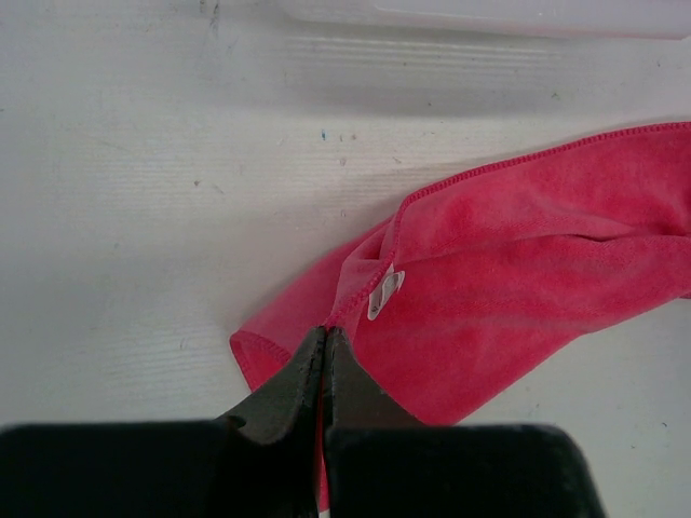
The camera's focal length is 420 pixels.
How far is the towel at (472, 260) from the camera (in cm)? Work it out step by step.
Actual span ≈ 14.2 cm
Edge pixels: (431, 185), (532, 368)
Apparent span = √((532 - 431)² + (368 - 185)²) = 209 px
Distance from the camera = focal length × actual span / apparent span = 420 × 14.2 / 209 = 28.5 cm
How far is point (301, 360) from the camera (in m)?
0.11
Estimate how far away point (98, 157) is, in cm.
22.4
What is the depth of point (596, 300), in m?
0.28
